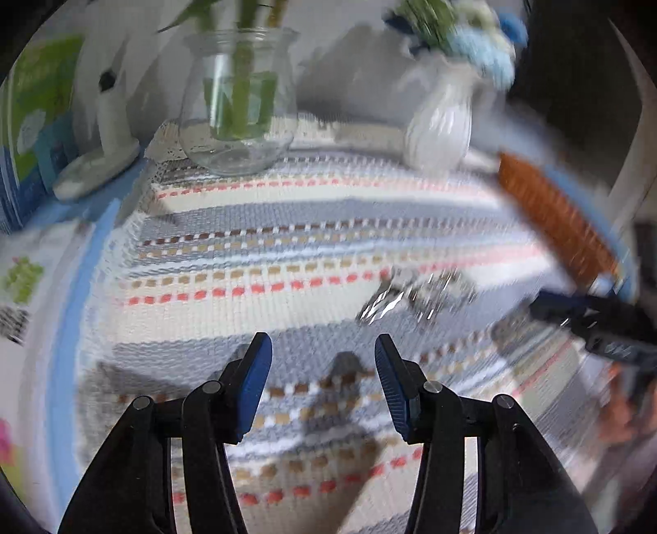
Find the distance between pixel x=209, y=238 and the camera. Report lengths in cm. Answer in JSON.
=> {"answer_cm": 17.9}
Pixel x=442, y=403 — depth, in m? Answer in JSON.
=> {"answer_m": 0.064}
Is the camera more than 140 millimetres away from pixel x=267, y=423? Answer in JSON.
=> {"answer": false}
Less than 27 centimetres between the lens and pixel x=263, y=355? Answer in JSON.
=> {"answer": true}
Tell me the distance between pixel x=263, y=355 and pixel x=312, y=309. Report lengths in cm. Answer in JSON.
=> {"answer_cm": 5.4}
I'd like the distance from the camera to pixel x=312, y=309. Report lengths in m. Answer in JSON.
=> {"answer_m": 0.156}
